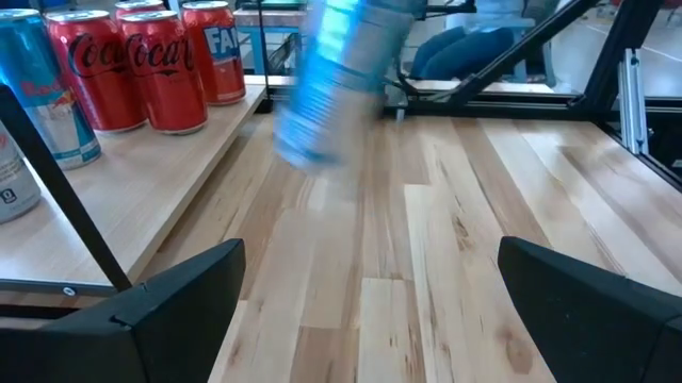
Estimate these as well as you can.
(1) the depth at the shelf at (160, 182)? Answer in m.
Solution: roughly 0.325 m
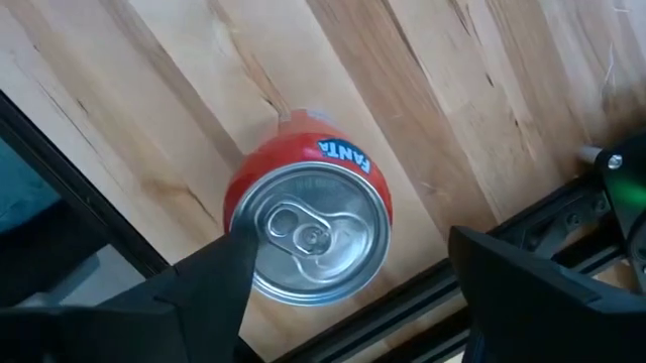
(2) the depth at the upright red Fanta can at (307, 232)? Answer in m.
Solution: roughly 0.110 m
